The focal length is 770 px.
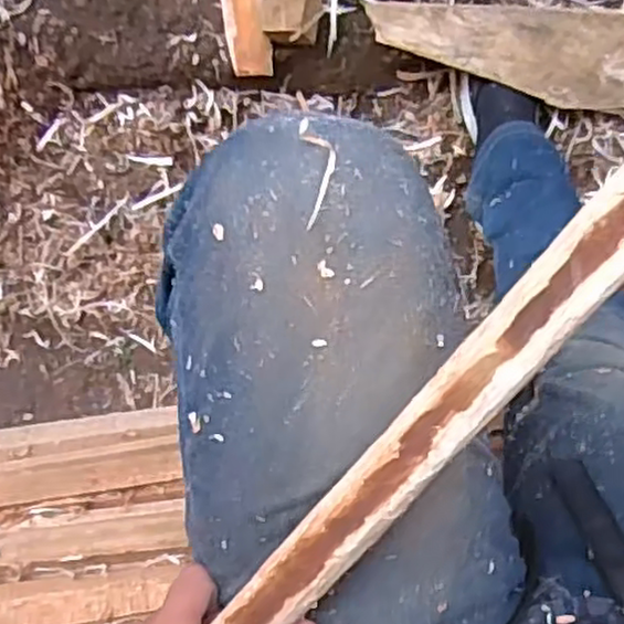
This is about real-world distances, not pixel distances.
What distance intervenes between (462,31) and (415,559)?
0.739 meters

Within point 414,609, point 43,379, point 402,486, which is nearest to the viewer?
point 402,486

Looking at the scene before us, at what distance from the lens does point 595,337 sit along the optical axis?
24.23 inches

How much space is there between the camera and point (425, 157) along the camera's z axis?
105.7 centimetres

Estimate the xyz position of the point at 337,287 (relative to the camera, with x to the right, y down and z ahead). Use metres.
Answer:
(0.012, -0.008, 0.323)

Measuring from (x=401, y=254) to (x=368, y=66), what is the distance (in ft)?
2.419

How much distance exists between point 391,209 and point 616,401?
325 mm

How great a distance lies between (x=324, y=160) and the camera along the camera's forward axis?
32.7 centimetres

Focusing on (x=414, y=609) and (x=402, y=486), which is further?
(x=414, y=609)

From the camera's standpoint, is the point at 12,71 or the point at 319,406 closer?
the point at 319,406

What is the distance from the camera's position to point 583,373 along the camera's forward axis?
0.596 metres

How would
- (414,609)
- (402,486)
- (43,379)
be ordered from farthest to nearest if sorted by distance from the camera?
(43,379) → (414,609) → (402,486)

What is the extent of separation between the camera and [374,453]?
315mm

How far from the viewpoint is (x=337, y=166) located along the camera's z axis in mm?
327

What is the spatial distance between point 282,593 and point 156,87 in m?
0.849

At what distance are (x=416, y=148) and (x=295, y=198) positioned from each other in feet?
2.542

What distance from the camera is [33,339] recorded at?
1066mm

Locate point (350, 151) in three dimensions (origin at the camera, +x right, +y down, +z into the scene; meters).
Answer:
(0.019, -0.064, 0.332)

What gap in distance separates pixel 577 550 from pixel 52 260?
0.853 m

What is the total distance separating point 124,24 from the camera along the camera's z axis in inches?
40.46

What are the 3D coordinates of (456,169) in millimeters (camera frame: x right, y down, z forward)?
(201, -187, 1052)

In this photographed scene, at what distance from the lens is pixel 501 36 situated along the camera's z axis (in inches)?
36.74
